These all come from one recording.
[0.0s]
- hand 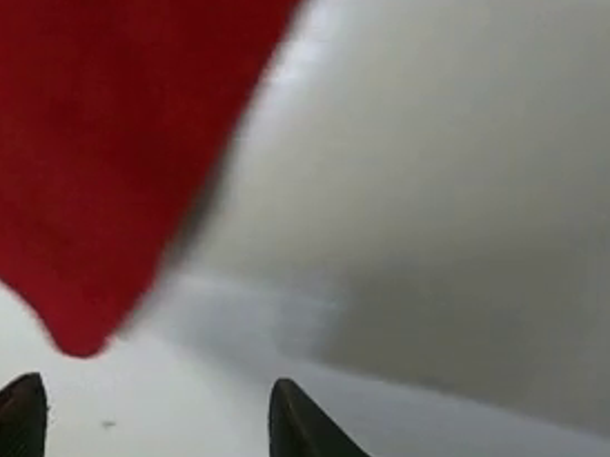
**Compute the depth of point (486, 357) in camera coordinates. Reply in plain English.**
Estimated at 0.141 meters.

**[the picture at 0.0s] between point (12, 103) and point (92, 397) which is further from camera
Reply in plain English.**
I think point (92, 397).

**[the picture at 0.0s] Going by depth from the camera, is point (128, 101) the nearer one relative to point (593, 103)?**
No

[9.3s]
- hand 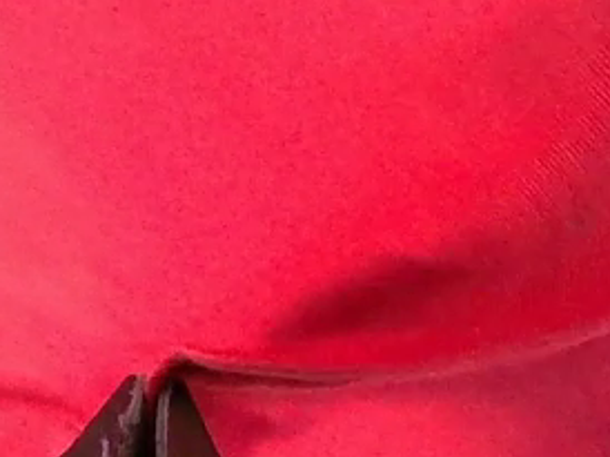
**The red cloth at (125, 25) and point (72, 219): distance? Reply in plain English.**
Just about 0.052 meters.

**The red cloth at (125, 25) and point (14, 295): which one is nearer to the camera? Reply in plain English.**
Should be the red cloth at (125, 25).

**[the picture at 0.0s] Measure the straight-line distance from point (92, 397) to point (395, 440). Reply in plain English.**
My estimate is 0.071 meters.

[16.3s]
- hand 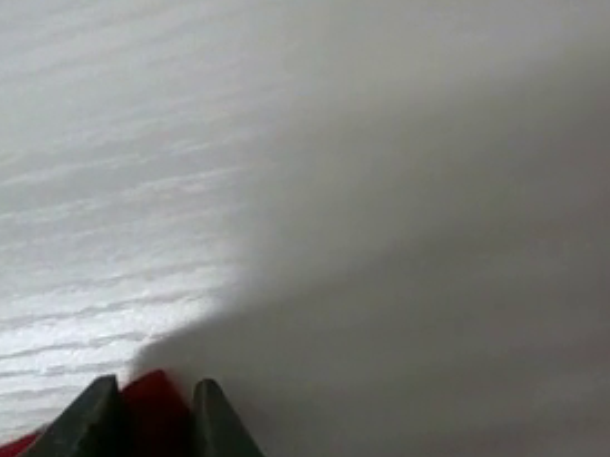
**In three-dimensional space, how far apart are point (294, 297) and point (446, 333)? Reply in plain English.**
Roughly 0.025 meters.

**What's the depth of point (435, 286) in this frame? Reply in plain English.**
Point (435, 286) sits about 0.142 meters away.

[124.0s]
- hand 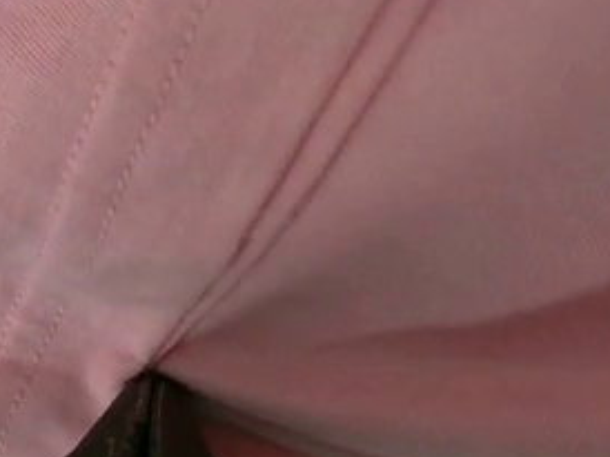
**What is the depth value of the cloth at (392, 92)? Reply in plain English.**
0.101 meters or so.

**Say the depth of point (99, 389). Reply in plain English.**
Depth: 0.145 meters.

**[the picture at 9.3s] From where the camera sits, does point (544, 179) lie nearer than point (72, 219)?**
Yes

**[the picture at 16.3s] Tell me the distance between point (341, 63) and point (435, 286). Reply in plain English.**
My estimate is 0.038 meters.

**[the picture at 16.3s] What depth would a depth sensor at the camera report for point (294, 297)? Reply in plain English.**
The depth is 0.145 meters.

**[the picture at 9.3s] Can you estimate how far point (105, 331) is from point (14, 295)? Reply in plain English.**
Looks like 0.031 meters.

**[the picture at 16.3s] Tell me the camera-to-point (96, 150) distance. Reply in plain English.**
About 0.147 meters from the camera.

